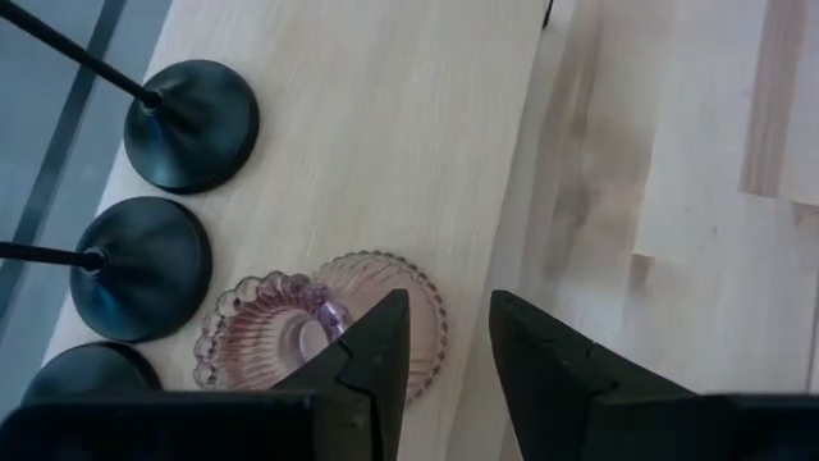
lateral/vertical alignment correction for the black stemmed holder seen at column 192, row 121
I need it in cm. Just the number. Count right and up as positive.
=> [-11.3, 4.0]
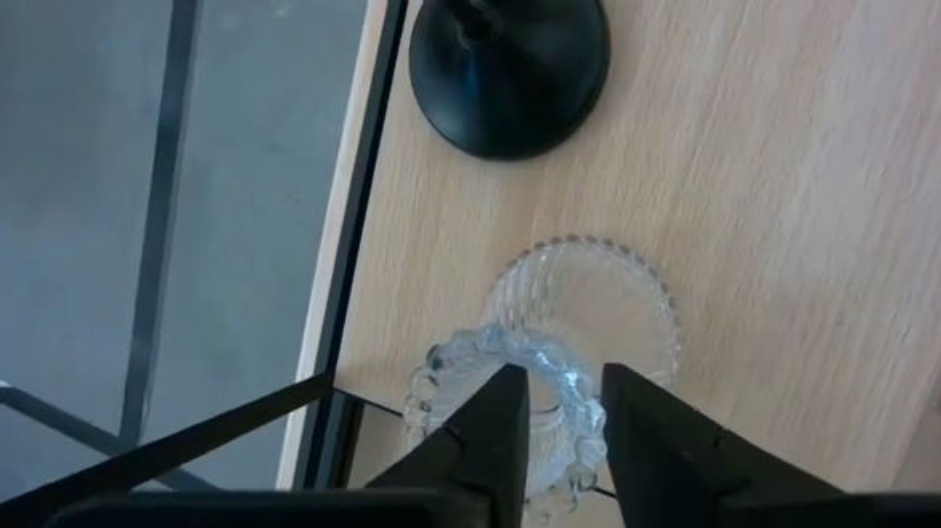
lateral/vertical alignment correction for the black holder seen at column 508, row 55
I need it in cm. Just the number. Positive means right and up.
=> [-1.4, 7.0]
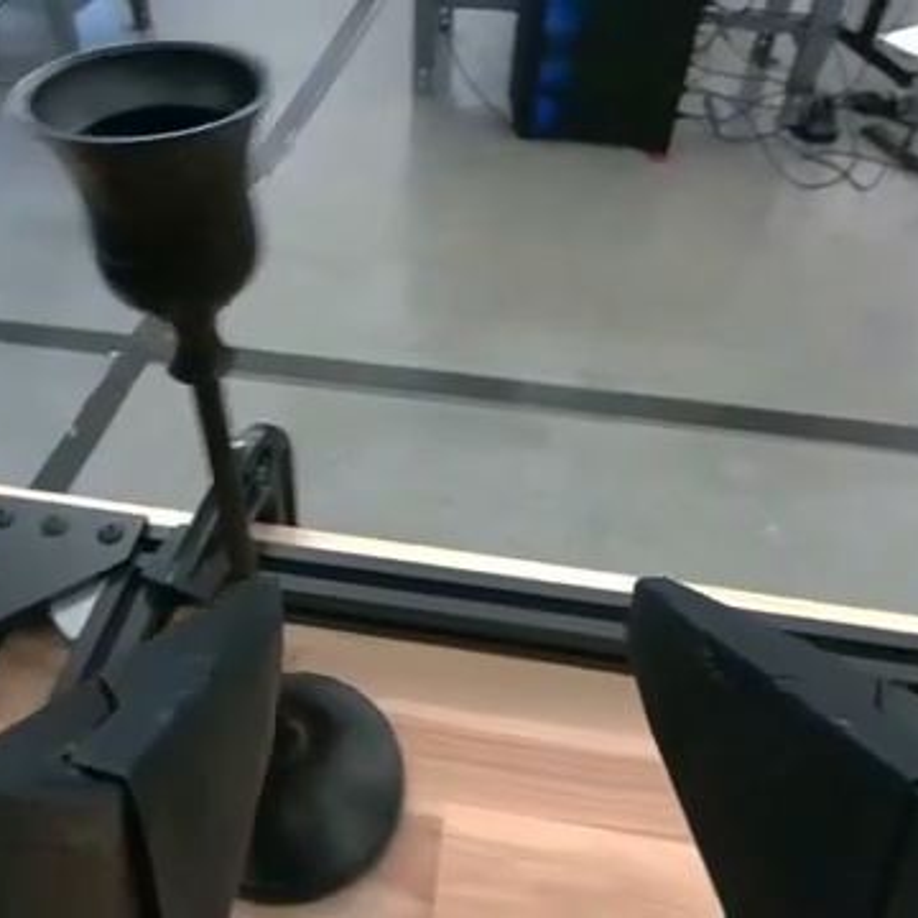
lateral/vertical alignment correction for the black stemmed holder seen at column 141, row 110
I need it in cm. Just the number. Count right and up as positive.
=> [-4.6, 6.3]
